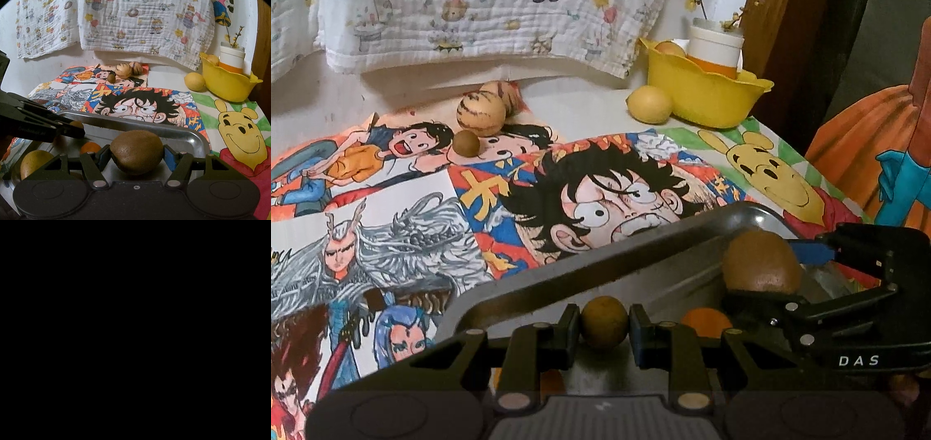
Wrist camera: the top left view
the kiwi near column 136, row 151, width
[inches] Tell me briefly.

About 2.1 in across.

